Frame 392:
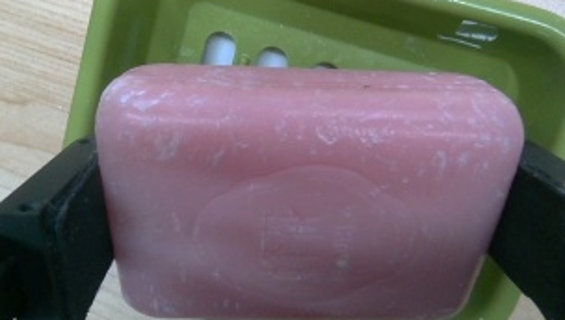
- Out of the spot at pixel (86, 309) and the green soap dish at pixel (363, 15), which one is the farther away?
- Farther: the green soap dish at pixel (363, 15)
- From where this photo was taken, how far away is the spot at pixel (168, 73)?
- Depth: 72mm.
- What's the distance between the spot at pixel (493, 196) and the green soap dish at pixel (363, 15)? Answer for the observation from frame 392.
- Estimated: 59mm.
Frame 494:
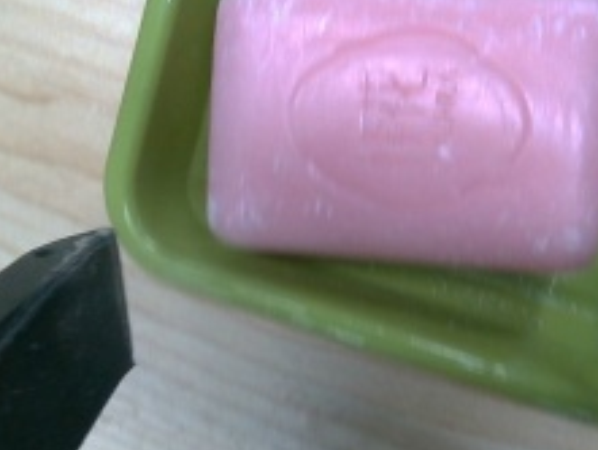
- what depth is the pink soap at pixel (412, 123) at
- Its depth is about 99mm.
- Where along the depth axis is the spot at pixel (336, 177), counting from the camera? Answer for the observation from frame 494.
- Approximately 103mm.
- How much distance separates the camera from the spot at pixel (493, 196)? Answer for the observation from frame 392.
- Close to 73mm.
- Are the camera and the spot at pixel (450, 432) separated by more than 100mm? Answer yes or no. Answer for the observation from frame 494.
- Yes.
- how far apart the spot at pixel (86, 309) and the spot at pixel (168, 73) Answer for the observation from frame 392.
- I'd say 45mm.
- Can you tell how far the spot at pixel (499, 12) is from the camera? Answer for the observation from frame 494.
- Its depth is about 96mm.
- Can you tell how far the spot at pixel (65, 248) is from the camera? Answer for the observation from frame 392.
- Its depth is about 65mm.
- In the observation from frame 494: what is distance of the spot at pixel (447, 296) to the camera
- The depth is 128mm.
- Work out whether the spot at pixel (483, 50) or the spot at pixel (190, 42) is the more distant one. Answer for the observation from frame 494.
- The spot at pixel (190, 42) is the farther one.
